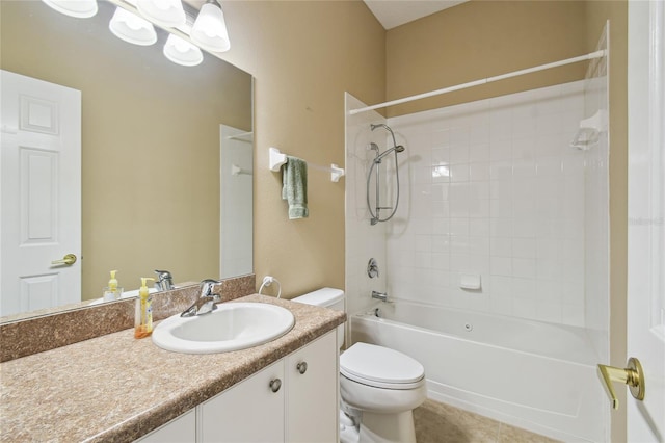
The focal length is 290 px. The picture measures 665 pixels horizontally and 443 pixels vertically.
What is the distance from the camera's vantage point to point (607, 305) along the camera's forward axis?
1.46 m

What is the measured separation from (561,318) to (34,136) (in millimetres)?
2987

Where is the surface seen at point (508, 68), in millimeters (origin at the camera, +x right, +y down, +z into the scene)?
(1414, -1230, 2330)

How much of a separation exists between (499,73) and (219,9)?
2.20m

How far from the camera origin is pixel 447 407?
189 centimetres

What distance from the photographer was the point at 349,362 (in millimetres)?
1516

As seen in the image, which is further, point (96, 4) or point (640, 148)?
point (96, 4)

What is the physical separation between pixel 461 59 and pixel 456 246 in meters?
1.61

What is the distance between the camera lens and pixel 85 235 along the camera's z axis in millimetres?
912

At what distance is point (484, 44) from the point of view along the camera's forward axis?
7.89 feet

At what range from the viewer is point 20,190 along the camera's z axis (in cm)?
77

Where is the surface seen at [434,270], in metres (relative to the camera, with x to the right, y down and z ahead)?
(0.92, 0.44, 2.61)

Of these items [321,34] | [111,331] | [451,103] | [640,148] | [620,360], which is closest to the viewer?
[640,148]

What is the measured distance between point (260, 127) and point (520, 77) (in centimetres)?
208

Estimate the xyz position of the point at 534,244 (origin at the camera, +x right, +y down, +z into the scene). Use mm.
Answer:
(1542, 178, 2215)

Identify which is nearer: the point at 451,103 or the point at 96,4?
the point at 96,4

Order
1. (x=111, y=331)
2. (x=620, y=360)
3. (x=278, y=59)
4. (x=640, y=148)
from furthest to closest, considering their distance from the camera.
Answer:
1. (x=278, y=59)
2. (x=620, y=360)
3. (x=111, y=331)
4. (x=640, y=148)

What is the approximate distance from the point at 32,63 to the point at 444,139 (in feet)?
8.31

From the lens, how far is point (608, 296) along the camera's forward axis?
1.43m

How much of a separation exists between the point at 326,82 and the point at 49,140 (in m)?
1.63

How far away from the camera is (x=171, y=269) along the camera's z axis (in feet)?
3.77

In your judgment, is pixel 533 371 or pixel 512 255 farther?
pixel 512 255

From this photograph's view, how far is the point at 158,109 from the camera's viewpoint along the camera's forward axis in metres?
1.11
